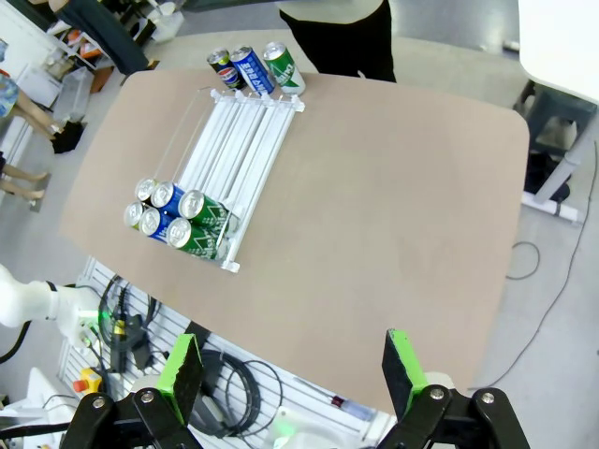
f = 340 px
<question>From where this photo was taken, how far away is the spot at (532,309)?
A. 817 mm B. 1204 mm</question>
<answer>B</answer>
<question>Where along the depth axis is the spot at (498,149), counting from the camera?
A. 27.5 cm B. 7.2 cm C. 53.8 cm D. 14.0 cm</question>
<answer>C</answer>
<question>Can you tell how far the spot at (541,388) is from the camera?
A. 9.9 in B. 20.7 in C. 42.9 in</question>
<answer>C</answer>
